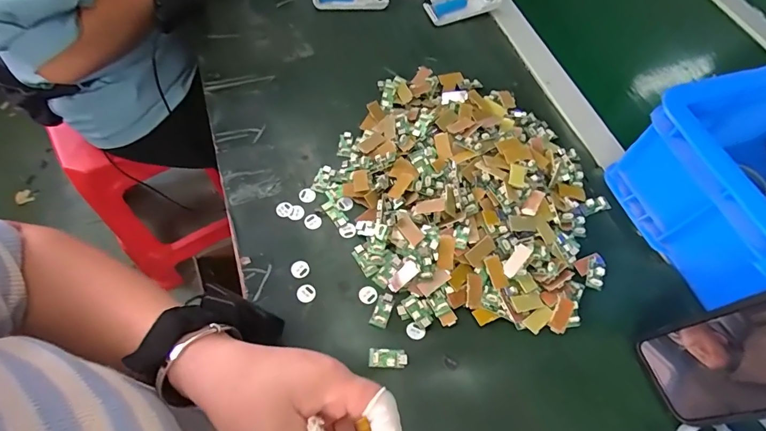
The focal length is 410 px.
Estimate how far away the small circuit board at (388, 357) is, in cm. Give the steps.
Edges: (369, 357), (407, 359)
Physical size: about 3.3 cm
Apparent size = sqrt((407 - 369)^2 + (359 - 357)^2) = 38 px
Depth = focal length * physical size / apparent size = 410 * 3.3 / 38 = 35.6 cm
